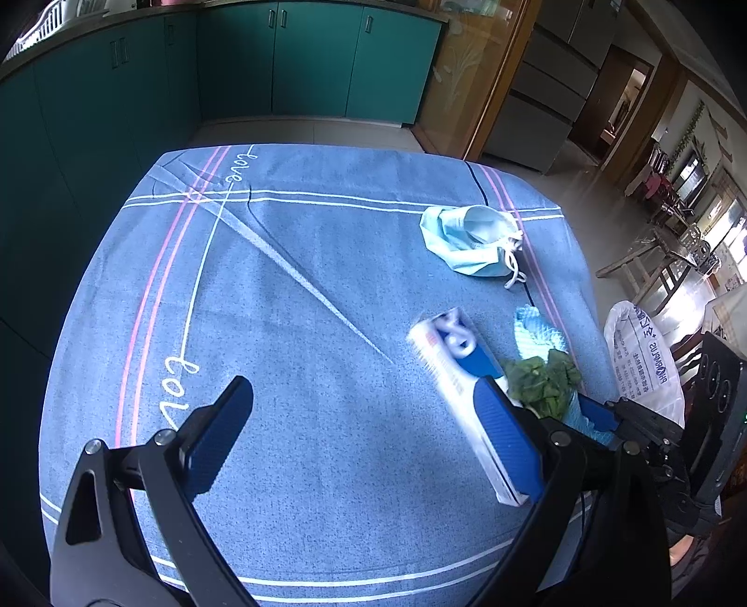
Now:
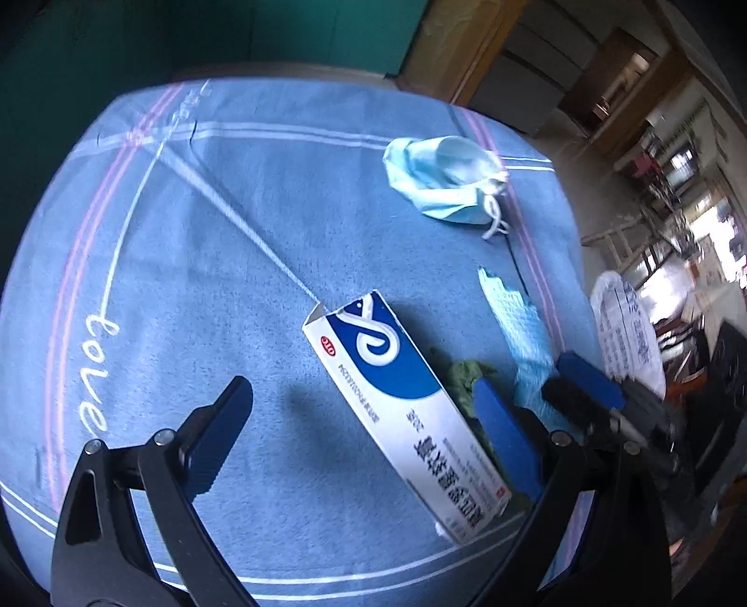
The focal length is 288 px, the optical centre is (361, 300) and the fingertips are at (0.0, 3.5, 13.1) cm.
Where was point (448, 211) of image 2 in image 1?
[475, 268]
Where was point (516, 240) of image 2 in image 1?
[534, 286]
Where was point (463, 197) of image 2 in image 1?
[487, 256]
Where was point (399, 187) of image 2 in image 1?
[434, 249]
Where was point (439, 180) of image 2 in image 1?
[466, 241]
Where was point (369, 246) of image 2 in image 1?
[413, 302]
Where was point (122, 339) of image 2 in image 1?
[203, 378]
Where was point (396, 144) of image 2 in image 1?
[429, 212]
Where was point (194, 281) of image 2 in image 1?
[269, 332]
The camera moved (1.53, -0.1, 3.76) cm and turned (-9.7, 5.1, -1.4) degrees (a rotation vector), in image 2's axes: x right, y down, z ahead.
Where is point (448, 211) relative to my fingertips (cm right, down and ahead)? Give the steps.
Match in image 1: (475, 268)
Lens distortion: too large to triangulate
Depth: about 18.0 cm
Right of the camera: about 5.8 cm
Down from the camera: about -5.9 cm
From the fingertips = (right, down, depth) - fingertips = (5.8, -5.9, 18.0) - (0.0, 3.5, 13.1) = (5.8, -9.4, 4.9) cm
Between the fingers? no
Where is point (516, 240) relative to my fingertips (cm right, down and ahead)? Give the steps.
Match in image 1: (534, 286)
Lens distortion: too large to triangulate
Depth: about 21.8 cm
Right of the camera: about 13.4 cm
Down from the camera: about -5.2 cm
From the fingertips = (right, down, depth) - fingertips = (13.4, -5.2, 21.8) - (0.0, 3.5, 13.1) = (13.4, -8.7, 8.7) cm
Between the fingers? no
